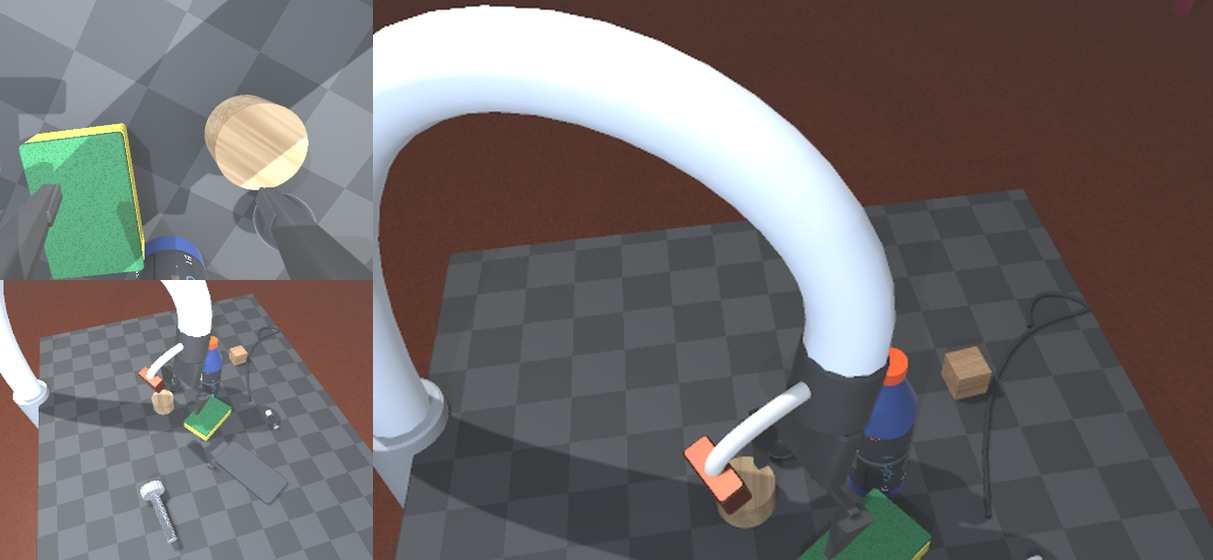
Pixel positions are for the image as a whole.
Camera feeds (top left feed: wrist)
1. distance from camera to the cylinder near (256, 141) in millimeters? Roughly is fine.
167mm
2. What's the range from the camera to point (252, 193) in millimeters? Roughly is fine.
217mm
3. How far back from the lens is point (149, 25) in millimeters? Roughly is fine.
165mm
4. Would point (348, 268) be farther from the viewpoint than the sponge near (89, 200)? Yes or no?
no
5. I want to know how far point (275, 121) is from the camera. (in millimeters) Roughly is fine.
164mm
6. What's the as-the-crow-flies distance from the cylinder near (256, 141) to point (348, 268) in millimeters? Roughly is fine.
81mm
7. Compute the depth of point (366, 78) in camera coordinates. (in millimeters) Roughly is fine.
199mm
